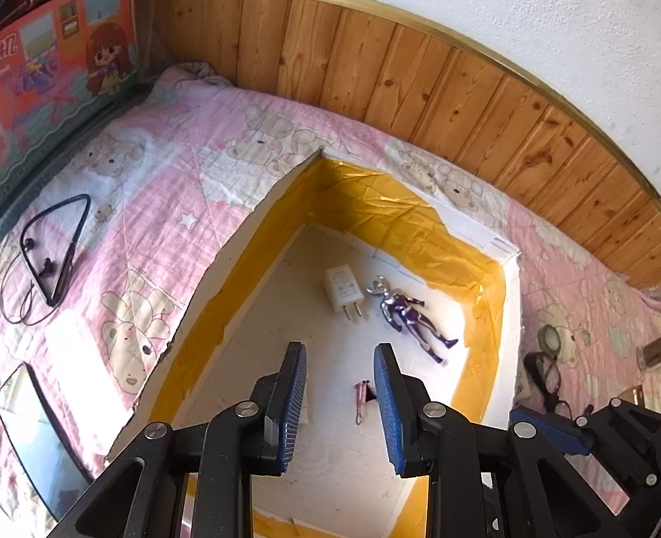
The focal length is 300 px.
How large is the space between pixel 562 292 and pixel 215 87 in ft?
2.390

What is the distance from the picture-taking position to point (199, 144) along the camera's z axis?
0.408 m

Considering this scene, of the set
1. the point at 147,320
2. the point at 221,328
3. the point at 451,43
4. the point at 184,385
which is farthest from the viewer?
the point at 451,43

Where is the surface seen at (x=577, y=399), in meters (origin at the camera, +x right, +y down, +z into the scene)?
(0.373, 0.196, 0.315)

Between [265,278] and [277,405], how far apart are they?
0.800ft

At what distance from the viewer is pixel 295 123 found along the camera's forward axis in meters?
0.468

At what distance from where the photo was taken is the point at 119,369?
0.769 ft

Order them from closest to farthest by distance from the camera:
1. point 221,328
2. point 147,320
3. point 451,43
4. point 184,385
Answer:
point 184,385
point 221,328
point 147,320
point 451,43

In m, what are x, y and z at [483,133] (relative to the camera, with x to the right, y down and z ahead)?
(0.263, -0.235, 0.442)

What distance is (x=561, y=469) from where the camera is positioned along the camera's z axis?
0.045m

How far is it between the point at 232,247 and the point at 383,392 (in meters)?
0.153

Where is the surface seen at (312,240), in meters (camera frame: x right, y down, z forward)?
(-0.022, -0.034, 0.358)

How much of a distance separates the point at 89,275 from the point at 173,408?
0.657 ft

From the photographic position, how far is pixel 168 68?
44.7cm

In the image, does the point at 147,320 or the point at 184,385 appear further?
the point at 147,320

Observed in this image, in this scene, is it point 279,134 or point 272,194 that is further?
point 279,134

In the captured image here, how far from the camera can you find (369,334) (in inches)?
12.31

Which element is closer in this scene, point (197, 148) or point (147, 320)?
point (147, 320)

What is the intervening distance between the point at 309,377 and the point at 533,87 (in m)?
0.520

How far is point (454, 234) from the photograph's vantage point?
0.283 meters

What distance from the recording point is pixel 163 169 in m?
0.371

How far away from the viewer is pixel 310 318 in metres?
0.309

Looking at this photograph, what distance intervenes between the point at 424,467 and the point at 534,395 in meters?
0.362
